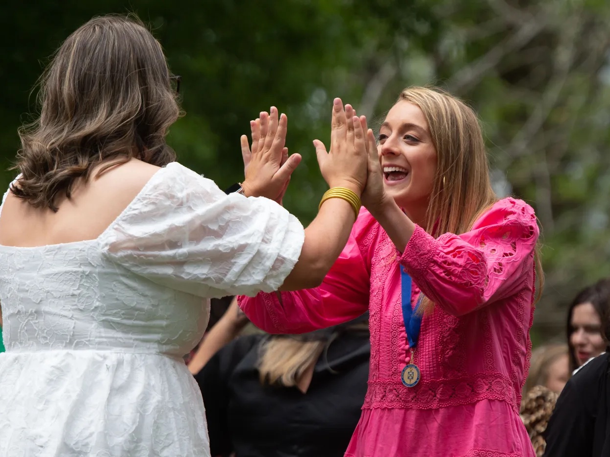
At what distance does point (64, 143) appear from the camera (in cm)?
605

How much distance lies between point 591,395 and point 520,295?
94 centimetres

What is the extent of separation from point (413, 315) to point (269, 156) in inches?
33.6

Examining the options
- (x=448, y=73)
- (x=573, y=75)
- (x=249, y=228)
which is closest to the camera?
(x=249, y=228)

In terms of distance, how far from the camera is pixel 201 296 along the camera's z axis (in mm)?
6149

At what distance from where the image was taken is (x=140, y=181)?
5.88m

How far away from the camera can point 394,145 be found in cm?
705

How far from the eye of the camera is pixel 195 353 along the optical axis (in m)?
12.7

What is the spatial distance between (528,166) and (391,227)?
2343 cm

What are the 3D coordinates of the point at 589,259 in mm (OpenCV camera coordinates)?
(4315, 476, 29963)

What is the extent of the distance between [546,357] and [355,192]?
640cm

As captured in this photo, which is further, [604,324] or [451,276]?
[604,324]

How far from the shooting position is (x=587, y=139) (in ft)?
99.6

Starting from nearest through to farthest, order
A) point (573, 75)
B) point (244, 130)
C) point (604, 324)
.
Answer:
point (604, 324) → point (244, 130) → point (573, 75)

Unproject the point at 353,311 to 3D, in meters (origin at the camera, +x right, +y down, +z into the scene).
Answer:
(0.18, 0.31, 7.45)

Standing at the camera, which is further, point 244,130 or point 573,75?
point 573,75

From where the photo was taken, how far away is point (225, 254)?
589cm

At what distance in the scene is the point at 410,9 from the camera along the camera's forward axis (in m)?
16.3

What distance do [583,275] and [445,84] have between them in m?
22.3

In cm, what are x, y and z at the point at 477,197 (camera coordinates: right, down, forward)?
(61, -11, 701)

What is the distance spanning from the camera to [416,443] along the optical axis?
255 inches

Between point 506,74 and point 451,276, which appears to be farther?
point 506,74

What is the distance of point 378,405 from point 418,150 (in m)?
0.94
